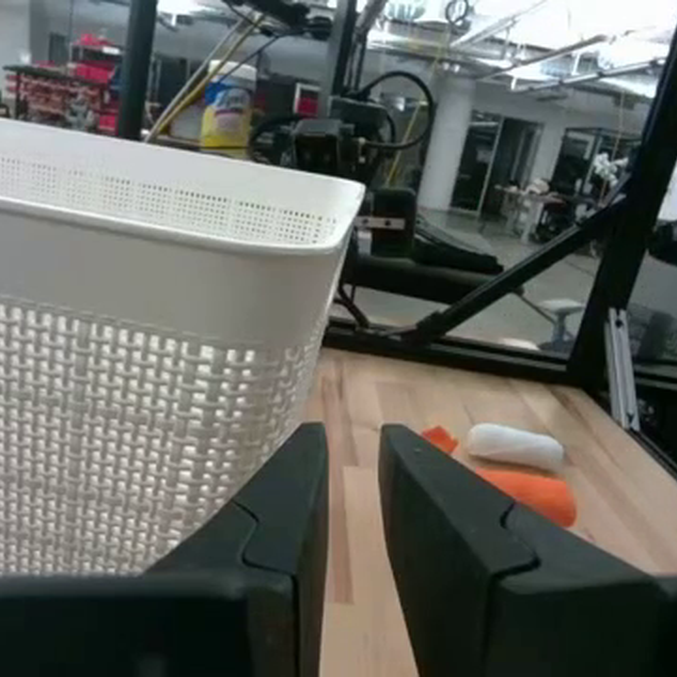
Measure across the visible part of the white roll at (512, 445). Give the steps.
True size ≈ 10.0 cm
Edge pixels: (469, 438), (563, 455)
Apparent size = √((563 - 469)² + (455 - 438)²) = 96 px
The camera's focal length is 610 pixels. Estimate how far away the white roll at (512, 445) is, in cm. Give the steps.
Distance from the camera = focal length × true size / apparent size = 610 × 10.0 / 96 = 63.5 cm
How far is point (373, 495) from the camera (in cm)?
50.4
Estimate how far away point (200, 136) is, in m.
1.433
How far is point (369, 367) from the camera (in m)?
0.824
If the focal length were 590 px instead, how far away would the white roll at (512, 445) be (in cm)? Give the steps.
Distance from the camera = focal length × true size / apparent size = 590 × 10.0 / 96 = 61.5 cm
